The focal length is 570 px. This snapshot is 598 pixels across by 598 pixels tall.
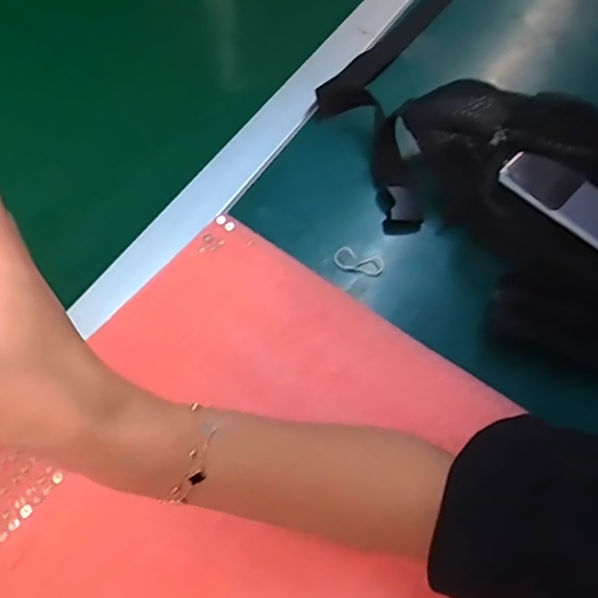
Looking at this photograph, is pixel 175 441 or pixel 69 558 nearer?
pixel 175 441

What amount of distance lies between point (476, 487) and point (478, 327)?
13.9 centimetres

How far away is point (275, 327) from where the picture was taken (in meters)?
0.40

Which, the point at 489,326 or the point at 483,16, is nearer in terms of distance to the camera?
the point at 489,326

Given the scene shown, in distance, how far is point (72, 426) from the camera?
8.08 inches

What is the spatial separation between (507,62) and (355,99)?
26.3 centimetres

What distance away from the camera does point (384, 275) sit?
43.4 centimetres

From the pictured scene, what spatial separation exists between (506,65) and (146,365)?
21.05 inches

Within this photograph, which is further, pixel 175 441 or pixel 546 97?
pixel 546 97

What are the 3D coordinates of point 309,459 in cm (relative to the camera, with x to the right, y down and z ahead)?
(0.5, 7.5, 26.6)

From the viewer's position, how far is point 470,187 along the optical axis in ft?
1.44

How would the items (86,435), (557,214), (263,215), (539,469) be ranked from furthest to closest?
1. (263,215)
2. (557,214)
3. (539,469)
4. (86,435)

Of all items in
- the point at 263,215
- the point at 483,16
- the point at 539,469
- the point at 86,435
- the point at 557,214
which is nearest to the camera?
the point at 86,435

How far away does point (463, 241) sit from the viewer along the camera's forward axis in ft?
1.46

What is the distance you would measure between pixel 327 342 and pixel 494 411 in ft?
0.39

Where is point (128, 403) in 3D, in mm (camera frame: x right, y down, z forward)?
(-67, 41, 223)

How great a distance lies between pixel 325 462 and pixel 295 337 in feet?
0.44

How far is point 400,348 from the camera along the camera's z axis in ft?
1.29

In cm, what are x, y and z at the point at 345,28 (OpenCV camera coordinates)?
(4.8, -28.0, 58.7)

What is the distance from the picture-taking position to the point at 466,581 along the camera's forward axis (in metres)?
0.29

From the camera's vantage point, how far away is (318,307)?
15.78 inches

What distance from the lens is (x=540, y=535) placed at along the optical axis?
0.946 feet

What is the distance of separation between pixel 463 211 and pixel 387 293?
9.0 cm
